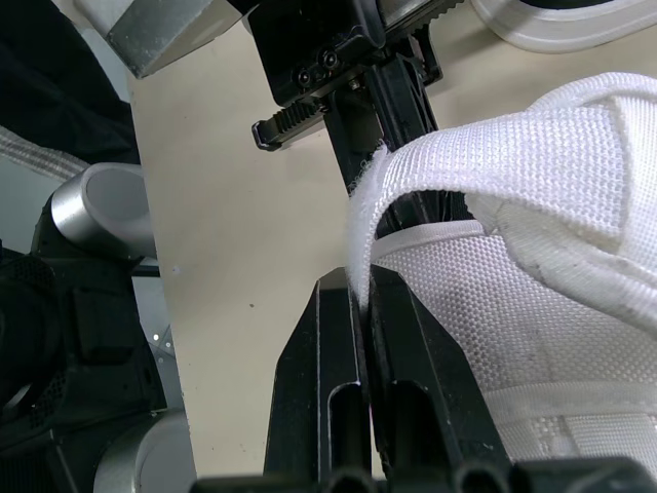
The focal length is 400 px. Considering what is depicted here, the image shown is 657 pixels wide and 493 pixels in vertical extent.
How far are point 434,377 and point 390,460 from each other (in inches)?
0.63

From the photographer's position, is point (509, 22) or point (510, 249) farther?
point (509, 22)

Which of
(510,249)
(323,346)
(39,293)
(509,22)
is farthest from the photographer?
(39,293)

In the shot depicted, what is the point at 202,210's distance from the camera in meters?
0.219

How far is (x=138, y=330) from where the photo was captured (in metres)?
0.336

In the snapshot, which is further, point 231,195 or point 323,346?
point 231,195

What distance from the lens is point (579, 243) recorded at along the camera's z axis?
0.073 m

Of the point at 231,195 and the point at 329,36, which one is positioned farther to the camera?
the point at 231,195

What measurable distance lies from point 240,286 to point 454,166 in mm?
147

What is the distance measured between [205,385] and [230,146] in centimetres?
12.7

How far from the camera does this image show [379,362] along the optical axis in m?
0.069

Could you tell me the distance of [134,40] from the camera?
0.077 metres

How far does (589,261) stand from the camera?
0.073 meters

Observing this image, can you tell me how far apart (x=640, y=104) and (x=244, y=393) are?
18.2cm

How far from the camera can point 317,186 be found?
0.205 meters

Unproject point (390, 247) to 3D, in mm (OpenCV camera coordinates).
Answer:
(17, 0, 111)

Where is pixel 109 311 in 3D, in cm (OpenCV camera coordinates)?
(-17.5, 5.0, 31.8)

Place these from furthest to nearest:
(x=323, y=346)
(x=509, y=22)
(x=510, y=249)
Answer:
(x=509, y=22) > (x=510, y=249) > (x=323, y=346)

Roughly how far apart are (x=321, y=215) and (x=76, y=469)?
244mm

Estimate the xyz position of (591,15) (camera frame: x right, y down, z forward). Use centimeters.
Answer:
(10.6, -9.3, 15.9)

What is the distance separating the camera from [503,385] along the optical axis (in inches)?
3.71

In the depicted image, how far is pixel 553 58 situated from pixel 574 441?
157mm

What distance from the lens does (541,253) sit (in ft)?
0.269
